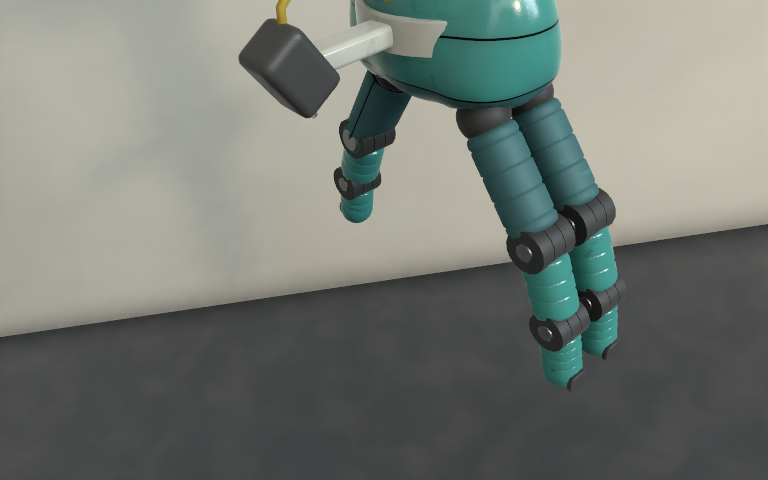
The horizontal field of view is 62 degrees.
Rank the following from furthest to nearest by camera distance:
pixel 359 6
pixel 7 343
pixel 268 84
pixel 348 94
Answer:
1. pixel 7 343
2. pixel 348 94
3. pixel 359 6
4. pixel 268 84

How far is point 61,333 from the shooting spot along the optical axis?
78.0cm

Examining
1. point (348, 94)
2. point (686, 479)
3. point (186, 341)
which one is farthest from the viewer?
point (186, 341)

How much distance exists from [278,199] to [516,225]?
0.476m

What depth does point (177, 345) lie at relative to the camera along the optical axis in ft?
2.403

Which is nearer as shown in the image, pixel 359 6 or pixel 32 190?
pixel 359 6

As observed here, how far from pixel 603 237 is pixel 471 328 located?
0.451 m

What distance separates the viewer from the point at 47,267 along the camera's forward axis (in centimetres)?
72.2

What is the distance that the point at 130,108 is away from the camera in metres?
0.597

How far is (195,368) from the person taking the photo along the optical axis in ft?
2.303

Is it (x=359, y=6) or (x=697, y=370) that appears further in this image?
(x=697, y=370)

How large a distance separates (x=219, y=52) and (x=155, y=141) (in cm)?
11.8

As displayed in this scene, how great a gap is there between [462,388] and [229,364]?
25.6 cm

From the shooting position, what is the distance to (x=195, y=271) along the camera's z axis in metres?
0.734

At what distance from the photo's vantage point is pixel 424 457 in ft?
1.892

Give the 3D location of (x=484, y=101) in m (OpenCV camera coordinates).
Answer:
(0.033, -0.046, 0.212)

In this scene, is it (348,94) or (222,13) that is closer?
(222,13)

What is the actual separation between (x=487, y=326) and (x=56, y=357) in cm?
50.1

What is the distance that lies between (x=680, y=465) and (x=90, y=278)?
2.079ft

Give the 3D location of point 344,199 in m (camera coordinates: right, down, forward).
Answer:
(-0.021, -0.022, 0.343)

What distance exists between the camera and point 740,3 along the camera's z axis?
1.813ft

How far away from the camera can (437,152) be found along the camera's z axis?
641mm

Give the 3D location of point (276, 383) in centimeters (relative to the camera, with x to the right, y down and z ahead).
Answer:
(-11.2, 14.9, 66.8)
